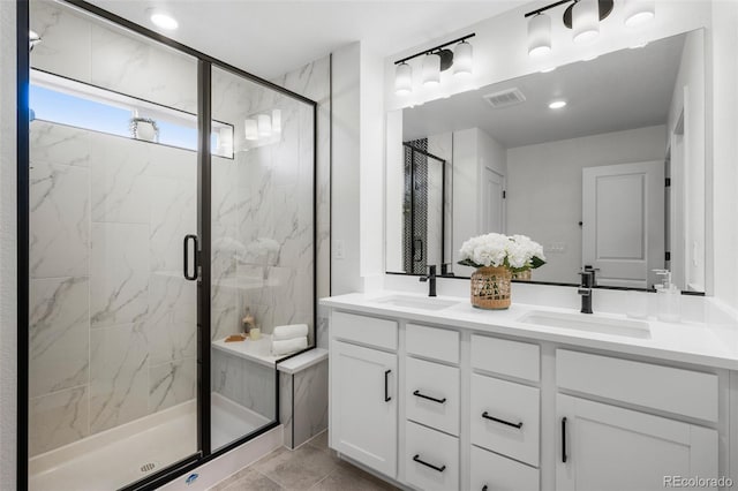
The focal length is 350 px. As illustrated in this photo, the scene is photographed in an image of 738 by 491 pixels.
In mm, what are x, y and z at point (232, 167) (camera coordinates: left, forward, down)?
(774, 1991, -441)

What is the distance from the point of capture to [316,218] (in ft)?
8.25

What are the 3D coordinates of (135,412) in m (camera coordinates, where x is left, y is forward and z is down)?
(1.44, 2.17, 1.03)

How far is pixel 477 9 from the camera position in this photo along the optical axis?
6.49 ft

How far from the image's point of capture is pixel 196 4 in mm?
1959

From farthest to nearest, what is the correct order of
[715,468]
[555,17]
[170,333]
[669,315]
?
[170,333], [555,17], [669,315], [715,468]

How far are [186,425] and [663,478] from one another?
2.13 metres

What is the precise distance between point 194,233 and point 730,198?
2.26m

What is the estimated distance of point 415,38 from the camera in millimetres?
2262

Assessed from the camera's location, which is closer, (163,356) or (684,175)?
(684,175)

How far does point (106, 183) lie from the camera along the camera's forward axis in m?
1.92

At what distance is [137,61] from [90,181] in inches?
27.5

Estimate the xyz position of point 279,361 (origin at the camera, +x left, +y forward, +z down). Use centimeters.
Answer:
(56, 222, 73)

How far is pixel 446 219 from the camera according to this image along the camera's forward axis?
221 centimetres

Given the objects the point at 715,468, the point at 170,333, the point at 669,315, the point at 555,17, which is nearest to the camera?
the point at 715,468

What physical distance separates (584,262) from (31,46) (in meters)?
2.55

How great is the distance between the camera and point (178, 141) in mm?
2025

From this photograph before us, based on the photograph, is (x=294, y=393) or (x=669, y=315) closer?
(x=669, y=315)

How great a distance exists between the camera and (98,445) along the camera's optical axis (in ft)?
6.60

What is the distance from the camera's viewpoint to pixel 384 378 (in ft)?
5.58

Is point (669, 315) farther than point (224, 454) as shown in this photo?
No

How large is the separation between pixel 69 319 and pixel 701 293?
3.05 metres

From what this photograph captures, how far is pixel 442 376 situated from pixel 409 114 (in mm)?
1680
